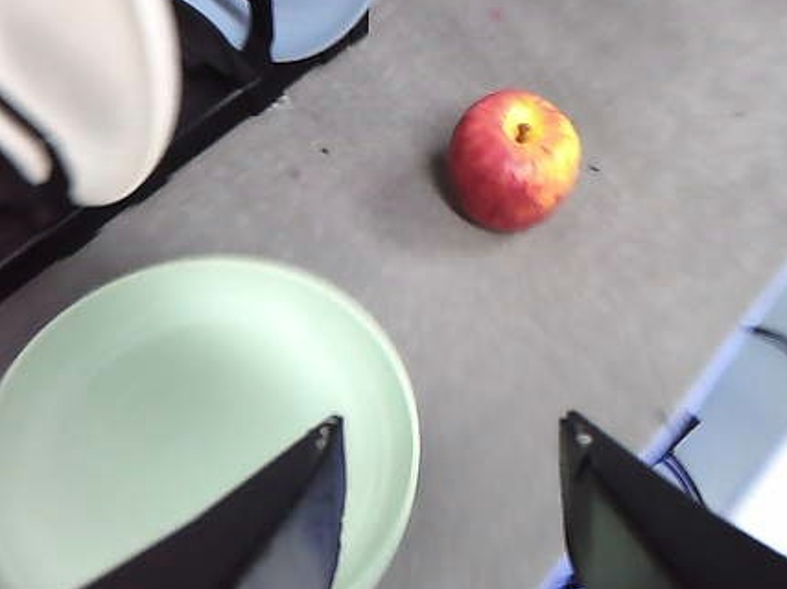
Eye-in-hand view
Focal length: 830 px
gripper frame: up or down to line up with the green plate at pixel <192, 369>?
It's down.

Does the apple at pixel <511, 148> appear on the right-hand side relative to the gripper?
yes

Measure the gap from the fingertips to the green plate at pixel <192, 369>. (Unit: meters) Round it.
0.32 meters in a straight line.

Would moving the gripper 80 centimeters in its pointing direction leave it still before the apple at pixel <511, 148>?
no

